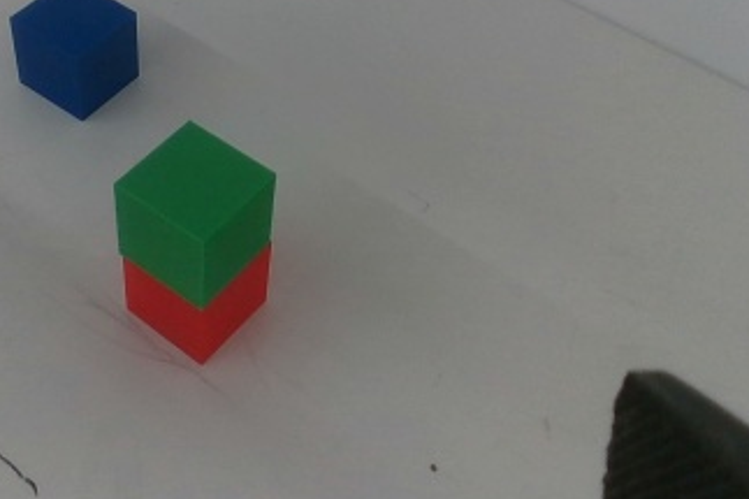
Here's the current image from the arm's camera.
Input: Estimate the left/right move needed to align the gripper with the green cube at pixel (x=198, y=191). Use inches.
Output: left: 1.0 inches
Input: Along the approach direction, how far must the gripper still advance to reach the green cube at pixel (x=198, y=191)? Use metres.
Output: about 0.316 metres
